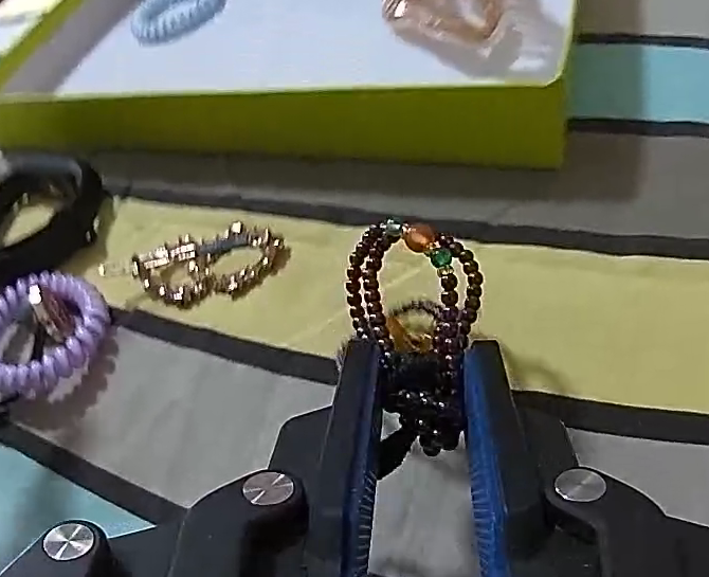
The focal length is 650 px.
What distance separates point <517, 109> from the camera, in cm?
~17.5cm
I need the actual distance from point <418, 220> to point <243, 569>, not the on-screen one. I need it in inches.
~5.4in
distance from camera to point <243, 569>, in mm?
~70mm
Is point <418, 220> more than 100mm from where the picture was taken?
yes
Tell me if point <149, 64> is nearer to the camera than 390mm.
yes
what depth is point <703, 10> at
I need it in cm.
~21.7cm
